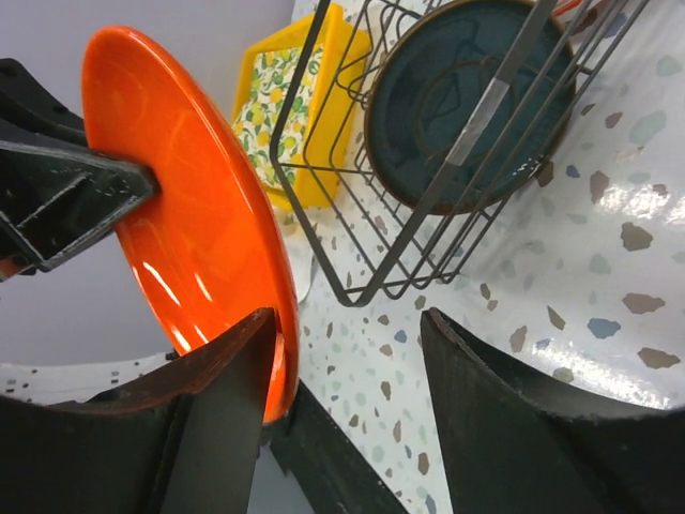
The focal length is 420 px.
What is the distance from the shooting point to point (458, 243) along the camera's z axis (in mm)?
354

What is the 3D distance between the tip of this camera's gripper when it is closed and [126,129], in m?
0.119

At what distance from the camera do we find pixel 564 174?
0.285 m

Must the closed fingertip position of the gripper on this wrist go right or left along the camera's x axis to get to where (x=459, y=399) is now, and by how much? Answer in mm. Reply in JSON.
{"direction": "right", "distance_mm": 26}

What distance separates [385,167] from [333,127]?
267 millimetres

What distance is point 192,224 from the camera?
7.20 inches

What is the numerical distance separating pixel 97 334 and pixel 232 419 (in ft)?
2.752

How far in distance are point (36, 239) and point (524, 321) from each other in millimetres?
298

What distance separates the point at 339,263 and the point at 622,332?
1.077 feet

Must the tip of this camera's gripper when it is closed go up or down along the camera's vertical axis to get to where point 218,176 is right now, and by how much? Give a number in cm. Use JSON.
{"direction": "up", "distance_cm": 4.8}

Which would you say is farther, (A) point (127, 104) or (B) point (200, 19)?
(B) point (200, 19)

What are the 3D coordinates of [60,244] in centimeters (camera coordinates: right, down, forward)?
(-14.5, -0.9, 20.7)

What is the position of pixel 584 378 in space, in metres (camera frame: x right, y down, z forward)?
(0.145, 0.071, 0.259)

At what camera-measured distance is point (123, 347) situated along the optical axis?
82.4 cm

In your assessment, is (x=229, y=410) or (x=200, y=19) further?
(x=200, y=19)

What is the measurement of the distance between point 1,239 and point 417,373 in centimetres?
31.5

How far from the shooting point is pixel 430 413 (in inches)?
14.34

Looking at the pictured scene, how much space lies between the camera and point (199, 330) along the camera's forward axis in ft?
0.681

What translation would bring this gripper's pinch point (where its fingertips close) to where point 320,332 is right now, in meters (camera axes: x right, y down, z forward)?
(-0.038, 0.070, 0.391)

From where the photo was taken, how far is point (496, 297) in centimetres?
32.2

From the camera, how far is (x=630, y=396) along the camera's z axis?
0.236m

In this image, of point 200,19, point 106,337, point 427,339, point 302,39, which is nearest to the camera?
point 427,339

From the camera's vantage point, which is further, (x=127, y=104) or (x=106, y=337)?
(x=106, y=337)

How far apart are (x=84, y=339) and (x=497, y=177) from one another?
2.669 feet

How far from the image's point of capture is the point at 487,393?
0.252 ft

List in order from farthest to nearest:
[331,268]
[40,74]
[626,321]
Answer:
[40,74], [331,268], [626,321]

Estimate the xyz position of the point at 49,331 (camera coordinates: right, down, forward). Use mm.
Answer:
(-545, 123, 752)
